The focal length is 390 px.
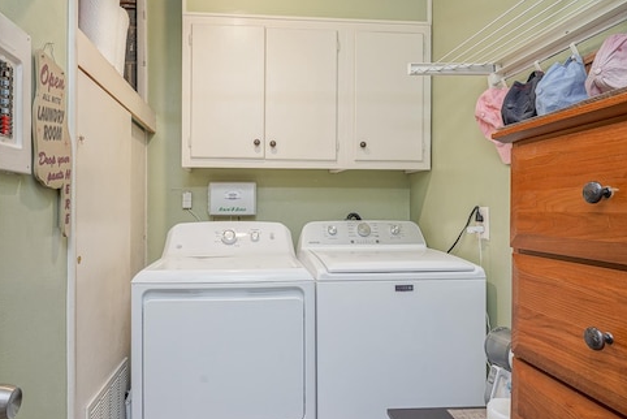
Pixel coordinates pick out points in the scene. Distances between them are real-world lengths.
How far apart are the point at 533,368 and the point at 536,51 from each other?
108 centimetres

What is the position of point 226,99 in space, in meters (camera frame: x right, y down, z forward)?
(-0.47, -0.60, 2.10)

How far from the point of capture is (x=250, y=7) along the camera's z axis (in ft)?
6.91

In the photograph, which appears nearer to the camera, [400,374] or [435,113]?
[400,374]

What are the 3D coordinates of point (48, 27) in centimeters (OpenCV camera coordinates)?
(-73, -50, 103)

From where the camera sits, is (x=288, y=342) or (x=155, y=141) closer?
(x=288, y=342)

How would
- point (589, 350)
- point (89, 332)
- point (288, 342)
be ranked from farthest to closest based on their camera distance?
point (288, 342)
point (89, 332)
point (589, 350)

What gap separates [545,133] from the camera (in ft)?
2.39

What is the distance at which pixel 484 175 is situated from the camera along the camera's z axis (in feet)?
5.95

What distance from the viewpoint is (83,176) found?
1.30 meters

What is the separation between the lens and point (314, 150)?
220 cm

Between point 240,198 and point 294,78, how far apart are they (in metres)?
0.78

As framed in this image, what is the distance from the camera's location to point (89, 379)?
135 cm

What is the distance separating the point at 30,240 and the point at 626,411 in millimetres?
1220

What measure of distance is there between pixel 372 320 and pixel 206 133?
1276mm

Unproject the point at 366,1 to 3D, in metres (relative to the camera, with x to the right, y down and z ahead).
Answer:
(0.29, -1.17, 2.23)

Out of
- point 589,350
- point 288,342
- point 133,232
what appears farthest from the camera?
point 133,232

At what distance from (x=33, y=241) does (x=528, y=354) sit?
3.77 feet

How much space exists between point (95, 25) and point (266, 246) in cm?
130

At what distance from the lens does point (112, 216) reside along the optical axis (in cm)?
162

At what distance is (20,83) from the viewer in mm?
879

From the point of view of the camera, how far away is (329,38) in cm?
217

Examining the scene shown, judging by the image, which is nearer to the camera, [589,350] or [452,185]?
[589,350]
